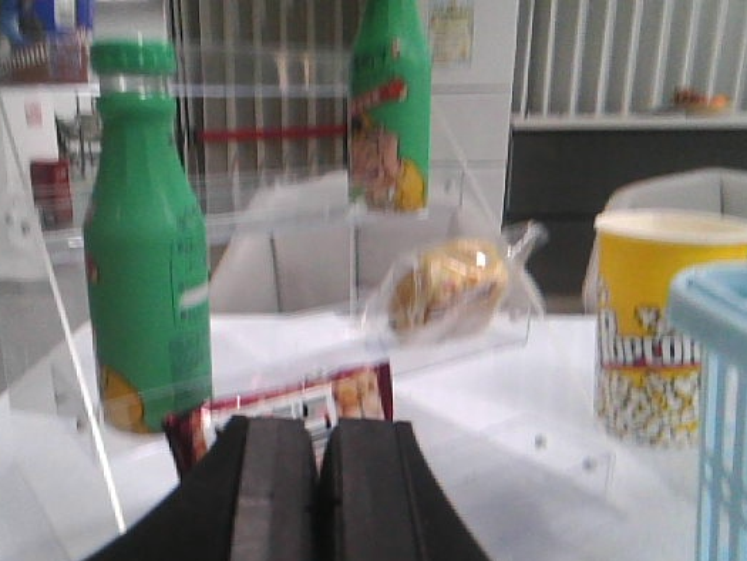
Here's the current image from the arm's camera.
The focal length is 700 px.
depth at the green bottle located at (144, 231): 14in
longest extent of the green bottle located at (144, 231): 8in
